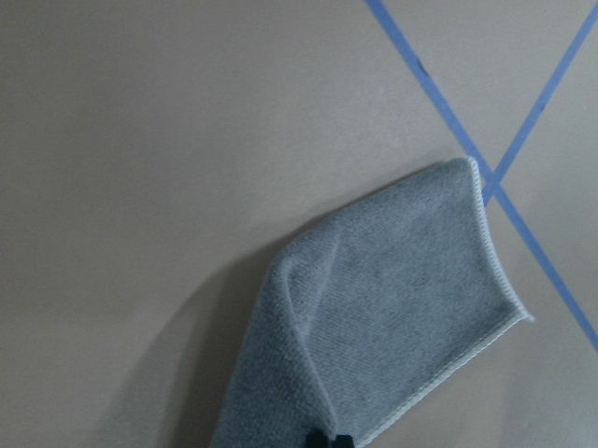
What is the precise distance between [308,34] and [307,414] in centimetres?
18.6

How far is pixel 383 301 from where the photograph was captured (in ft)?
0.818

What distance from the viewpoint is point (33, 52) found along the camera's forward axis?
6.68 inches

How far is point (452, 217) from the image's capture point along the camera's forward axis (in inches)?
10.68

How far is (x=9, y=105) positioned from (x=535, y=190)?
1.087ft

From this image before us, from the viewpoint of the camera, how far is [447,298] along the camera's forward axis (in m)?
0.274

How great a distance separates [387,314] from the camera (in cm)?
25.1

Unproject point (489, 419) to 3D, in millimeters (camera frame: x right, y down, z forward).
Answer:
(134, 137, 305)

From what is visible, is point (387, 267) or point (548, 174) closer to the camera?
point (387, 267)

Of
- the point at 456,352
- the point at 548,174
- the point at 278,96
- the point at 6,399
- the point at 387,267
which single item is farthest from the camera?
the point at 548,174

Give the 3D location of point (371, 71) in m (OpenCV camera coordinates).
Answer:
(0.042, -0.089, 0.249)

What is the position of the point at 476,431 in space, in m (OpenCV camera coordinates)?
(0.122, 0.142, 0.298)

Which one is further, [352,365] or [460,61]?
[460,61]

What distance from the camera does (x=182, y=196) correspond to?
19.9 centimetres

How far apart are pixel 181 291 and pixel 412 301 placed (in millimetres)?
137

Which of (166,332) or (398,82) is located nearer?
(166,332)

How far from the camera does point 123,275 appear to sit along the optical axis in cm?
18.7

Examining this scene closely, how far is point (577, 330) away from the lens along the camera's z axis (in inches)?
14.05

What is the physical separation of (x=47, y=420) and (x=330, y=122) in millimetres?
190

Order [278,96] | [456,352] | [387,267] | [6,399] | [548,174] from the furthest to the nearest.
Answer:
[548,174]
[456,352]
[387,267]
[278,96]
[6,399]

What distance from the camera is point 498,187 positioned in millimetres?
305

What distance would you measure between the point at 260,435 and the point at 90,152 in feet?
0.448

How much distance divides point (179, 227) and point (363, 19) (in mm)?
156
